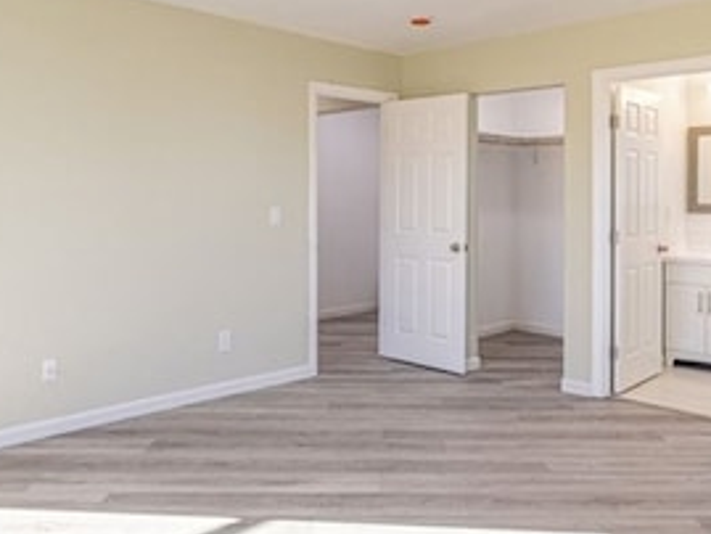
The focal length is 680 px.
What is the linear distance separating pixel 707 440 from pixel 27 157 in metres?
4.05

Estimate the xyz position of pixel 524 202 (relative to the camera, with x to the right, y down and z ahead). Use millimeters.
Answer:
(1771, -700, 6934)

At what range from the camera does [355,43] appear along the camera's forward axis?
17.0ft

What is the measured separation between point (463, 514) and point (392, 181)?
3184 mm

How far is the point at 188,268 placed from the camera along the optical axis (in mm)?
4472

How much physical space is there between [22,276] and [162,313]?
876 millimetres

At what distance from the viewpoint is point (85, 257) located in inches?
158

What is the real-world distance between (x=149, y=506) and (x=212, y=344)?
5.41ft

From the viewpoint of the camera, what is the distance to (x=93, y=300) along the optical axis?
4.07 m

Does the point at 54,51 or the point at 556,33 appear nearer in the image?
the point at 54,51

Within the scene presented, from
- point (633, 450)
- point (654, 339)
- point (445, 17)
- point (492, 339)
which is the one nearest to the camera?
point (633, 450)

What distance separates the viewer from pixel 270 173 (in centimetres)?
485

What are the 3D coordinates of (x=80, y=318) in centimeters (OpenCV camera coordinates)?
(-157, 27, 403)

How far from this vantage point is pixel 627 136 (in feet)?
15.2

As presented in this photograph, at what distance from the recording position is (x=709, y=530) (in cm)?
279

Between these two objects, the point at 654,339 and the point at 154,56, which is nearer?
the point at 154,56

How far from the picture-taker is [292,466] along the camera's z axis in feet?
11.5

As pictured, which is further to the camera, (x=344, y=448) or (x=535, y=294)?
(x=535, y=294)

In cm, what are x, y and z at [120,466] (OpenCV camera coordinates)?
(-115, 96, 352)

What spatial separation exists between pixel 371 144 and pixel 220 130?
12.7 ft

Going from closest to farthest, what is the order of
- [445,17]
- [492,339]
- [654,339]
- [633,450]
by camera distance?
[633,450] → [445,17] → [654,339] → [492,339]

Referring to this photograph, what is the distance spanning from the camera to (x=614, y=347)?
4.65 metres

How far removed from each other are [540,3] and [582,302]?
2.01 metres
